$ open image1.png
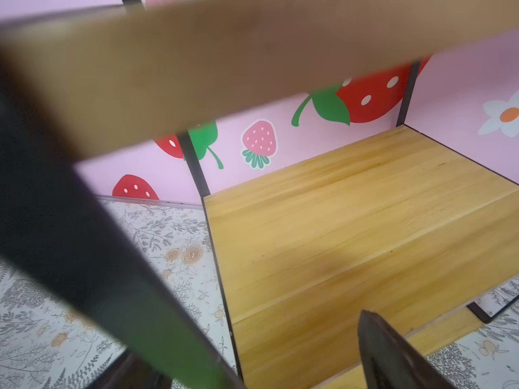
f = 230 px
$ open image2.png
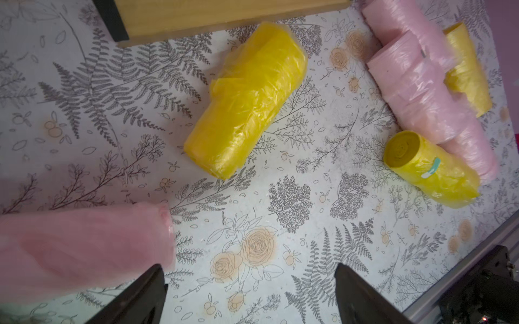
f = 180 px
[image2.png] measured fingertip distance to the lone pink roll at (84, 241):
11 cm.
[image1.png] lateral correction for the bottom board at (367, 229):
Right.
